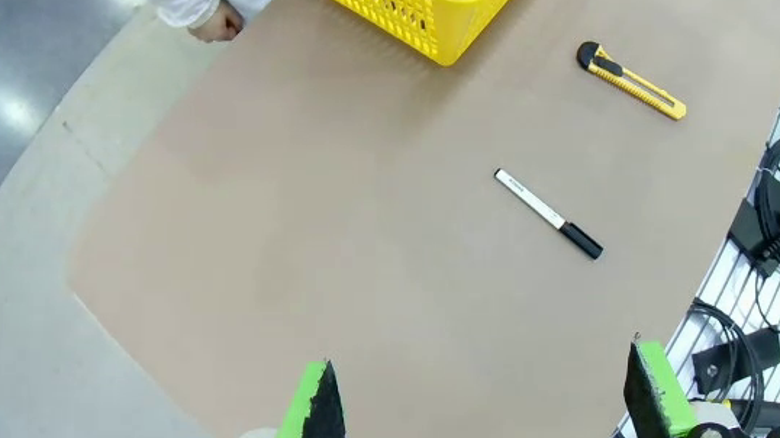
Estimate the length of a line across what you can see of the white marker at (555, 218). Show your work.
Actual span ≈ 13.6 cm
Edges: (497, 170), (599, 254)
Span in pixels = √((599 - 497)² + (254 - 170)²) = 132 px
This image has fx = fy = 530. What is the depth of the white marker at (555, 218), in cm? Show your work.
Distance from the camera = focal length × actual span / span in pixels = 530 × 13.6 / 132 = 54.6 cm
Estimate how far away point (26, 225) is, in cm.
133.7
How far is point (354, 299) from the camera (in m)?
0.50
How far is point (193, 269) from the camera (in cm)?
50.2
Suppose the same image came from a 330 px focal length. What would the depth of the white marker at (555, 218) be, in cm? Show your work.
Distance from the camera = focal length × actual span / span in pixels = 330 × 13.6 / 132 = 34.0 cm
